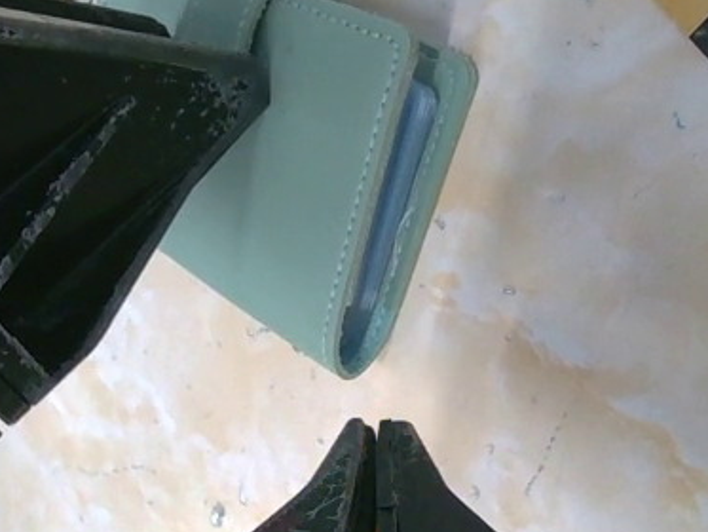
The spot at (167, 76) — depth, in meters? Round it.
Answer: 0.16 m.
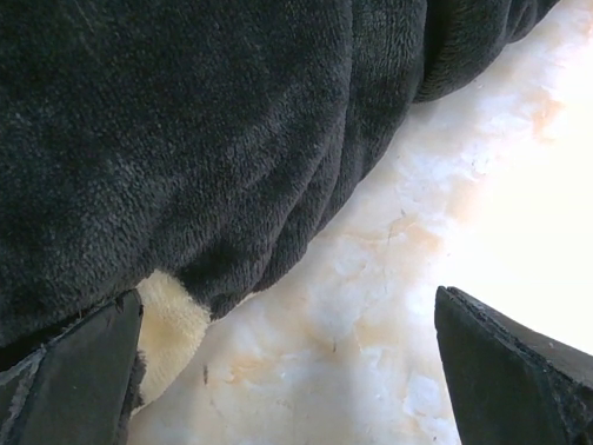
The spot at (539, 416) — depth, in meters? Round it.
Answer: 0.09 m.
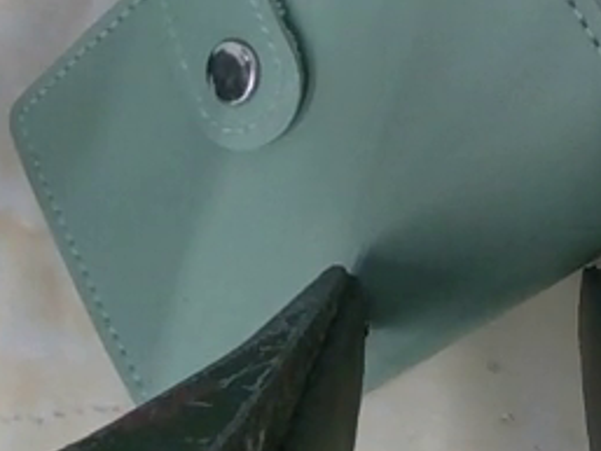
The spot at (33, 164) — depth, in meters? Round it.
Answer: 0.19 m.
